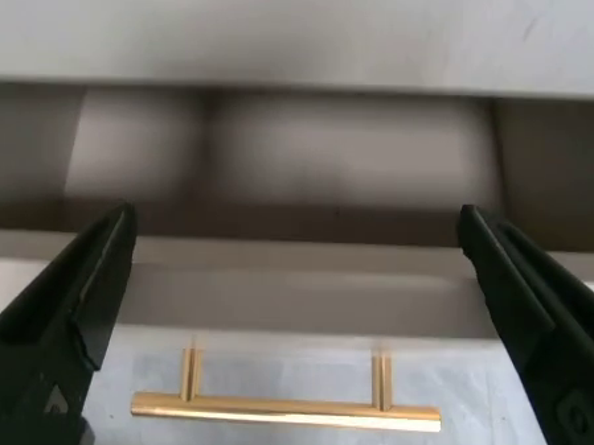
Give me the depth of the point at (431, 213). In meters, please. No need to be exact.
0.34
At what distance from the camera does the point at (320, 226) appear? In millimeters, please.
329
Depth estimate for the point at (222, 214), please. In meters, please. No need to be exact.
0.33
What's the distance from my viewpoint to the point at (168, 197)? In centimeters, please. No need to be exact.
33
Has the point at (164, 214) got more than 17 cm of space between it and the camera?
yes
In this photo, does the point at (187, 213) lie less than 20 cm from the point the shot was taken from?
no
